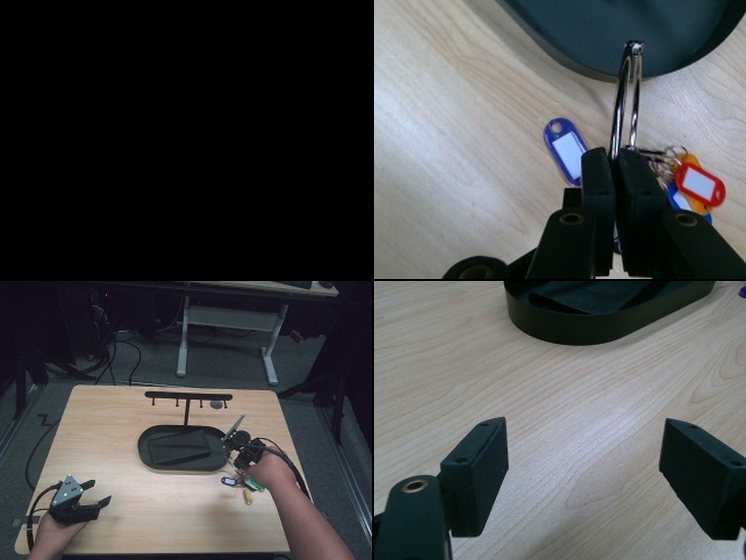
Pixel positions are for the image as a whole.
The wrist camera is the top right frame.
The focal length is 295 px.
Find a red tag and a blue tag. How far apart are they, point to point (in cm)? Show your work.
Red tag: at (702, 185), depth ≈ 20.4 cm
Blue tag: at (567, 149), depth ≈ 19.1 cm
Offset in the image plane ≈ 9.5 cm
Depth offset = 20.4 - 19.1 = 1.3 cm
Distance = √(offset in the image plane² + depth offset²) = √(9.5² + 1.3²) = 9.6 cm
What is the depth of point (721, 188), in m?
0.21
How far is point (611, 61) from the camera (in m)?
0.19
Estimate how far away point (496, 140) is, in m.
0.19
